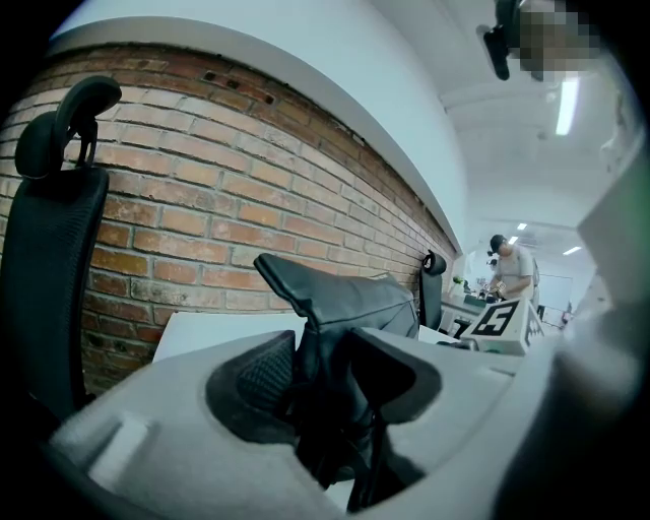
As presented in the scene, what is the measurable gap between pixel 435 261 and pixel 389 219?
1.771 ft

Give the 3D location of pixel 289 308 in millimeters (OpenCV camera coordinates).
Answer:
(-110, 164, 473)

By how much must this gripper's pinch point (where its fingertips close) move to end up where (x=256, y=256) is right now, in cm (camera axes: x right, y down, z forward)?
(-18.8, -5.6, 27.8)

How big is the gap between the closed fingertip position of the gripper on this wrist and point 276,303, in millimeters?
376

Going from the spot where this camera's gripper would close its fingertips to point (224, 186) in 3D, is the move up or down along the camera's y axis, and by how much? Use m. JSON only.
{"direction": "up", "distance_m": 0.226}

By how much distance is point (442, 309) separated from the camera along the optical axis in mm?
1151

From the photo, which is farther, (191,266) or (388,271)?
(388,271)

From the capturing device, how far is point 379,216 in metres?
0.674

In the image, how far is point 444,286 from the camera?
182.2cm

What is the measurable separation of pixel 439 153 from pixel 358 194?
76.4cm

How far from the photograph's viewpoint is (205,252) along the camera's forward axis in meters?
0.313

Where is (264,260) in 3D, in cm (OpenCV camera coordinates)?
(-4.0, 0.2, 9.8)

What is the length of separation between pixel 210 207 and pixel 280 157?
23.1 centimetres

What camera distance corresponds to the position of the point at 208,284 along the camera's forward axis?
325mm

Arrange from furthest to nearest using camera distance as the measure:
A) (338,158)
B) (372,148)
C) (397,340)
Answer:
(372,148), (338,158), (397,340)

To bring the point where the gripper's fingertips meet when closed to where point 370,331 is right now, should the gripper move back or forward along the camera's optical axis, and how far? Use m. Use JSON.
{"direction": "back", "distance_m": 0.020}

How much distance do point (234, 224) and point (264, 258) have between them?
0.316 meters

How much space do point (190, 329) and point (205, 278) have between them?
0.411ft

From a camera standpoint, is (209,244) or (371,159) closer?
(209,244)

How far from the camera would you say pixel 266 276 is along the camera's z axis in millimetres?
96

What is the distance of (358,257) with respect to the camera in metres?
0.623

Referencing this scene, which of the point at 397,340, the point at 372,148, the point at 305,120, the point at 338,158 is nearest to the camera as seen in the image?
the point at 397,340

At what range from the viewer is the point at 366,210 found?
0.613 m

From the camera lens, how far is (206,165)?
0.909 ft

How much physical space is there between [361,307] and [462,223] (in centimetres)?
212.6

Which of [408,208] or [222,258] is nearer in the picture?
[222,258]

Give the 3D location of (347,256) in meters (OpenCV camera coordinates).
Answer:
(0.092, -0.004, 0.587)
